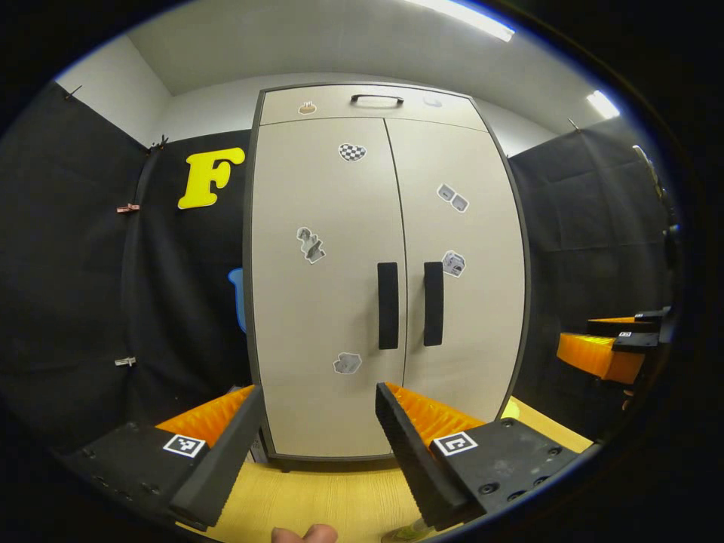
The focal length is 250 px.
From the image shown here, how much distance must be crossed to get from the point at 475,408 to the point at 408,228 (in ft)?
1.33

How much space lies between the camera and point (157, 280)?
2.269 ft

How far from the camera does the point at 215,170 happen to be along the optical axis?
31.70 inches

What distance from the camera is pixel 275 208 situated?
35.9cm

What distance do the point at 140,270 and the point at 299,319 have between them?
831 millimetres

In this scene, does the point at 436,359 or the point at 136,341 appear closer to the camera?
the point at 436,359

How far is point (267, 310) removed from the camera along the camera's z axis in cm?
34.8

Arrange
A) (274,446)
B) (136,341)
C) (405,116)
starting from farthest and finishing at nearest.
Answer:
(136,341), (405,116), (274,446)

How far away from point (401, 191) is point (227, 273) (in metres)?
0.73

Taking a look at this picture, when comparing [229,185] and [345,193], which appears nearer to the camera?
[345,193]

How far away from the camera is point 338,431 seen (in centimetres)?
33.9

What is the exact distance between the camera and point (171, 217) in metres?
0.73

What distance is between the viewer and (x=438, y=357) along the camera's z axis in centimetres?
36.2

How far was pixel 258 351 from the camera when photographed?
343mm

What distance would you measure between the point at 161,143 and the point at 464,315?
1.45 metres

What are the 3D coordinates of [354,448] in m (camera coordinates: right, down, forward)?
(0.008, 0.377, 0.341)

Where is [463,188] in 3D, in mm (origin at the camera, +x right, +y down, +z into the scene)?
(190, -166, 389)
